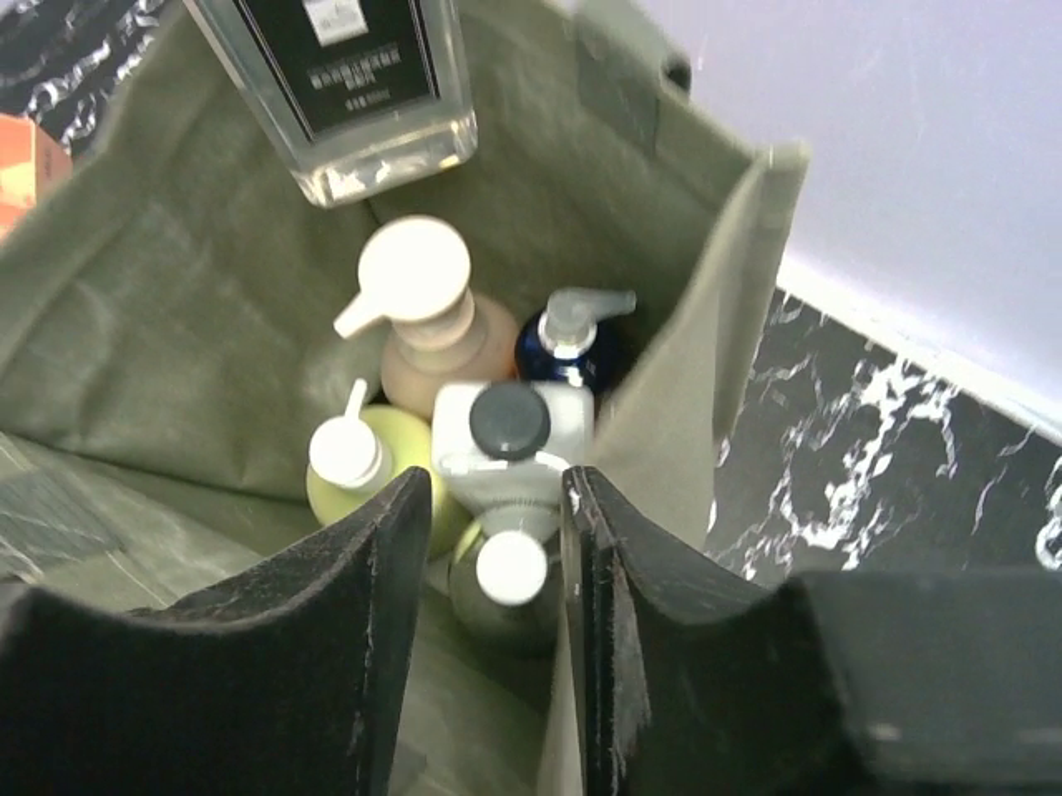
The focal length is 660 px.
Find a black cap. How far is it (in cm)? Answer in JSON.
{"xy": [508, 435], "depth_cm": 27.9}
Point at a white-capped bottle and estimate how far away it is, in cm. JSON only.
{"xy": [508, 581], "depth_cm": 27.2}
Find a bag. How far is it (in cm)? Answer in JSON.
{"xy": [166, 282], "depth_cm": 26.3}
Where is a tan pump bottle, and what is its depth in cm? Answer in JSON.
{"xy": [440, 334], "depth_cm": 30.2}
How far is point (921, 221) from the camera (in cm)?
40.6
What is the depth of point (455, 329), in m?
0.306
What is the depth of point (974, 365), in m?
0.468
